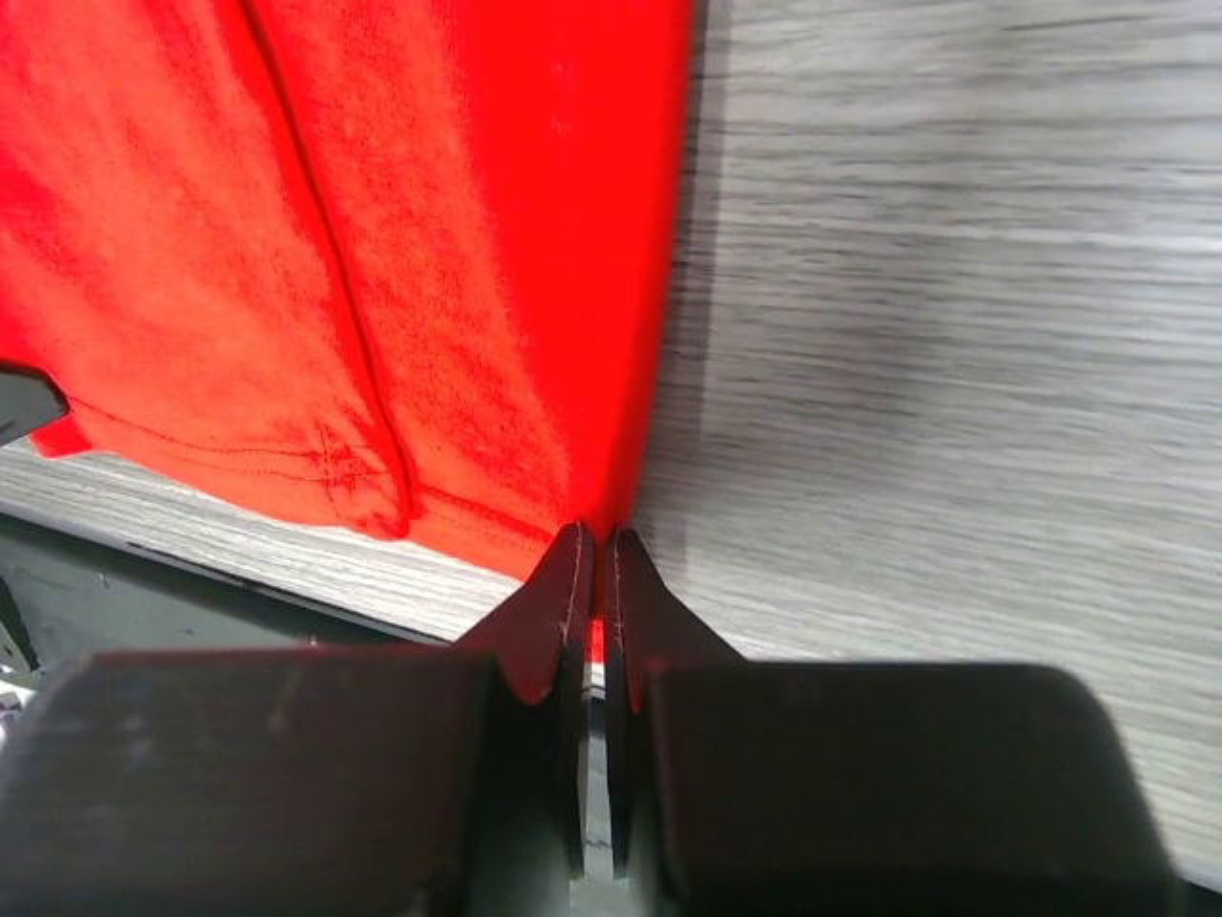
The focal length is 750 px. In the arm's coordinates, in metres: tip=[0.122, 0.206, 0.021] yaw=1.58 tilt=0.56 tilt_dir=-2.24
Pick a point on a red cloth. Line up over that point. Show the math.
Red cloth: at (337, 253)
Going straight down, the gripper lands at: (602, 545)
Offset right in the picture: about -0.062 m
Offset up in the picture: about 0.050 m
Picture right, in the arm's axes = (cos(yaw), sin(yaw)) = (cos(1.58), sin(1.58)) = (-0.009, 1.000)
Picture up, in the arm's axes = (-sin(yaw), cos(yaw)) = (-1.000, -0.009)
Move = offset right * picture right + offset up * picture up = -0.062 * (-0.009, 1.000) + 0.050 * (-1.000, -0.009) = (-0.049, -0.062) m
Goal = tip + move = (0.122, 0.206) + (-0.049, -0.062) = (0.073, 0.144) m
Length of the move = sqrt((-0.049)^2 + (-0.062)^2) = 0.079 m
Lined up before moving (within 0.02 m)? 0.079 >= 0.02, so no
